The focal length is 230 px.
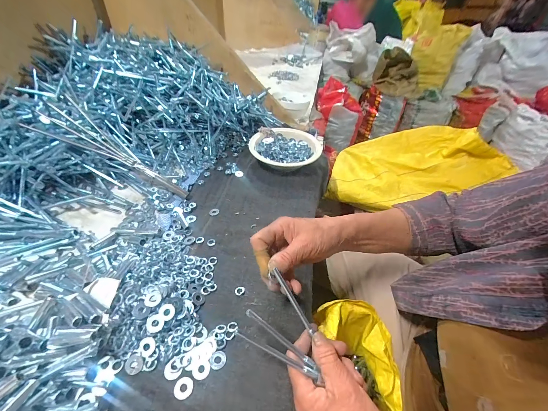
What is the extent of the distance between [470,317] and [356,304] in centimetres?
20.1

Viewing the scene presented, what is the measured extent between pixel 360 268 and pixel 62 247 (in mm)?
528

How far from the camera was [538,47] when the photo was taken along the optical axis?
5.242 ft

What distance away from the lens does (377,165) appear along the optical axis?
2.517ft

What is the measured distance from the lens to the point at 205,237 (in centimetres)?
39.9

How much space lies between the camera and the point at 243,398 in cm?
24.5

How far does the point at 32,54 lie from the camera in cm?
55.3

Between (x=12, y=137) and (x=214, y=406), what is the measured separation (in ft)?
1.85

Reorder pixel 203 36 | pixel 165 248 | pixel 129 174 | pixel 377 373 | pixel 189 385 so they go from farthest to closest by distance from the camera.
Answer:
1. pixel 203 36
2. pixel 129 174
3. pixel 377 373
4. pixel 165 248
5. pixel 189 385

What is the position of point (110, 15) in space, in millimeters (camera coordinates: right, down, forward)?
(-470, -545, 670)

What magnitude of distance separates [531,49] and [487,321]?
2.41 meters

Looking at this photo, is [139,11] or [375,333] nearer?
[375,333]

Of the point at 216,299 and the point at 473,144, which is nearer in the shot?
the point at 216,299

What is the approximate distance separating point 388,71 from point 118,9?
142.3 cm

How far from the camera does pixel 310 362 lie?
24.2 centimetres

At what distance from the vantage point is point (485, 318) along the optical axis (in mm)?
219

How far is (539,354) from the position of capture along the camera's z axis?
18.1 centimetres

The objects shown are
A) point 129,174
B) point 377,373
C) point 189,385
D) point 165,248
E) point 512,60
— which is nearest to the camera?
point 189,385

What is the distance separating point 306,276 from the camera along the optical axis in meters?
0.36

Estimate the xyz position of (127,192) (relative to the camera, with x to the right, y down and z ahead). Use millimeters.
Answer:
(-296, -26, 473)

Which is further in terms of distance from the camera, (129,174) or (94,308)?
(129,174)

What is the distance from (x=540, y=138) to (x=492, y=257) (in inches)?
73.45

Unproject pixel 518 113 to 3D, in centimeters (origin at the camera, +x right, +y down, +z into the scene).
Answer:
(148.6, -55.8, 141.9)
